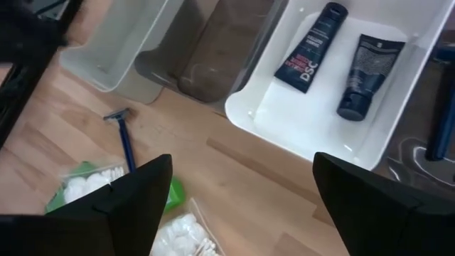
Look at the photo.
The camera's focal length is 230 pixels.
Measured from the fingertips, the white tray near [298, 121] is 186 mm away.
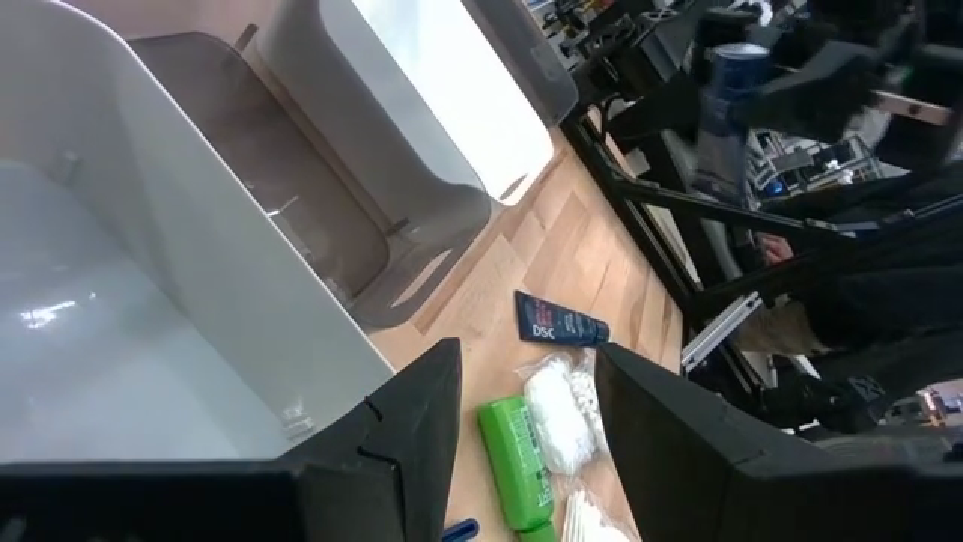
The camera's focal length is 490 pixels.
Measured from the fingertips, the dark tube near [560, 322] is 332 mm away.
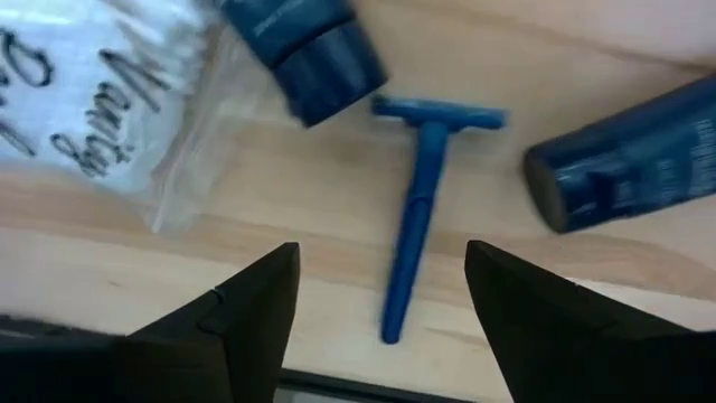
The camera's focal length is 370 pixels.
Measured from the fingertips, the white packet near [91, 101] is 100 mm away.
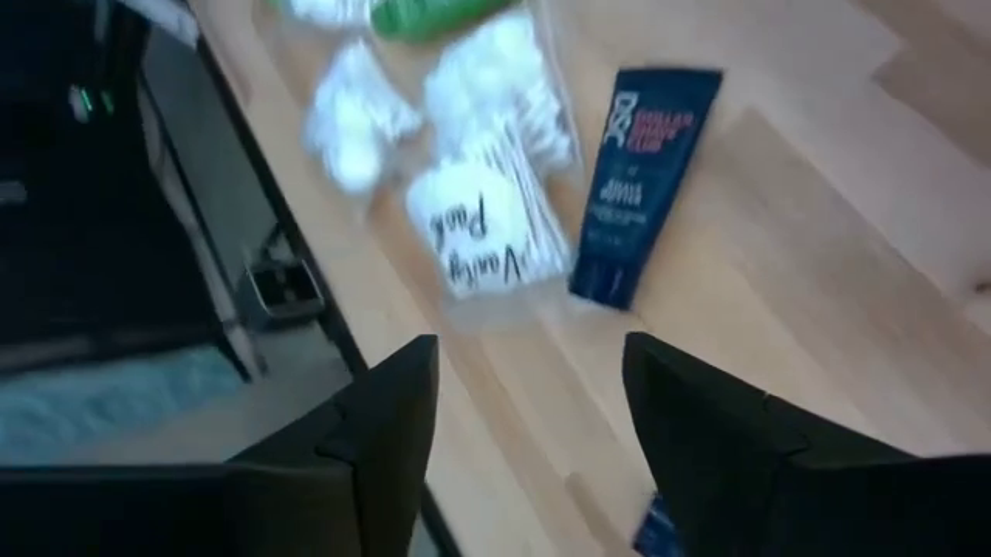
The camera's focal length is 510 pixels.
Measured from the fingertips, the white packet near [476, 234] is 144 mm away.
